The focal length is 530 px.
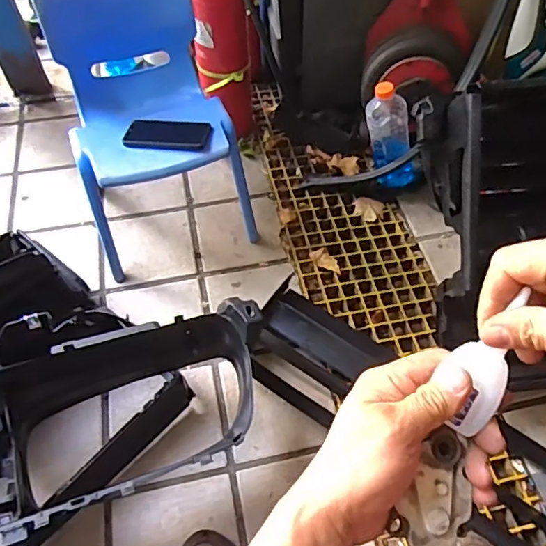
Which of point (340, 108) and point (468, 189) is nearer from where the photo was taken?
point (468, 189)

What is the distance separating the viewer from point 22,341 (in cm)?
83.0

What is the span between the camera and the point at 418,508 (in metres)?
0.340

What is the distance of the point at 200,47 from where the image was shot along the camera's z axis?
124.4 cm

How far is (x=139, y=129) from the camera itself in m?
1.060

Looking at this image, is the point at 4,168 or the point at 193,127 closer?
the point at 193,127

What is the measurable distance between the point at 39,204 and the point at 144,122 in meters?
0.419

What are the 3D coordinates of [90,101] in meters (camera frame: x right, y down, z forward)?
(-0.376, -0.355, 1.096)

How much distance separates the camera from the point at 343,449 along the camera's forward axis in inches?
12.99

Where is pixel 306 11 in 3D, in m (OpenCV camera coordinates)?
(0.081, -0.640, 1.279)

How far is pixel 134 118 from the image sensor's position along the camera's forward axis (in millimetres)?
1093

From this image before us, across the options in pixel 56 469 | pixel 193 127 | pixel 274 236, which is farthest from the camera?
pixel 274 236

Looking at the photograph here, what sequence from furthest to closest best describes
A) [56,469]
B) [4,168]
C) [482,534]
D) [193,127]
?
[4,168]
[193,127]
[56,469]
[482,534]

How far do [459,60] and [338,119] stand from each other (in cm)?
35.9

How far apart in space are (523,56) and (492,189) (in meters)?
0.374

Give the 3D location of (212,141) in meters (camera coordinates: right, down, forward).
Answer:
(-0.118, -0.257, 1.035)

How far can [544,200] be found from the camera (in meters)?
1.076

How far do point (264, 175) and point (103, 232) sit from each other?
1.517 ft

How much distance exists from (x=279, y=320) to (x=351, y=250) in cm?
31.0

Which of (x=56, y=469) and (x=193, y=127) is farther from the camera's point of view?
(x=193, y=127)

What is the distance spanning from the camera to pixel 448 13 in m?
1.270

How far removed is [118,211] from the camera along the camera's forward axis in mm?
1316

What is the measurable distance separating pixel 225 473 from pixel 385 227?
678mm
